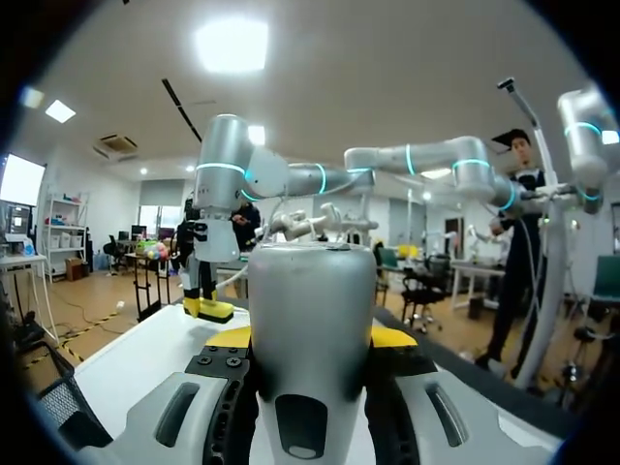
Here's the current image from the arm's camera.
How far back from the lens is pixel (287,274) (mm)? Its depth is about 67 millimetres.
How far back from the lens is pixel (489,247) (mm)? Its depth is about 3403 millimetres.
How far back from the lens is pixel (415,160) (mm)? Its depth is about 547 millimetres.
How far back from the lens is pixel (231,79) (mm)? Its depth is about 1585 millimetres.
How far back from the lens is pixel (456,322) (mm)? Its depth is about 2217 millimetres.
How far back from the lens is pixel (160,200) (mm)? Its depth is about 4069 millimetres.
